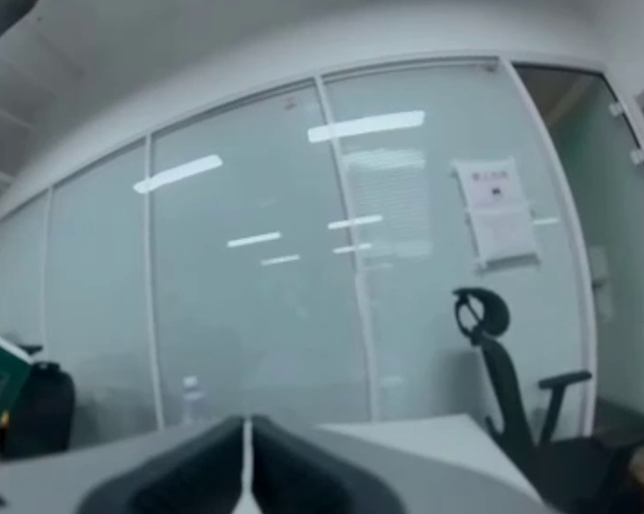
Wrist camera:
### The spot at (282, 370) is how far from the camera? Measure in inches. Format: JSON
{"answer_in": 44.8}

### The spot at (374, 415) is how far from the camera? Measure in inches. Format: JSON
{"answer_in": 41.9}

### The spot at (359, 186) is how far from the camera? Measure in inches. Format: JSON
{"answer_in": 50.2}

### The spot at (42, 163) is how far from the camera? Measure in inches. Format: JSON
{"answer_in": 63.2}

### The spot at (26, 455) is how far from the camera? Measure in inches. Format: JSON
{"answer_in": 15.5}

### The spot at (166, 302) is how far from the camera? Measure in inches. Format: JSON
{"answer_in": 48.9}

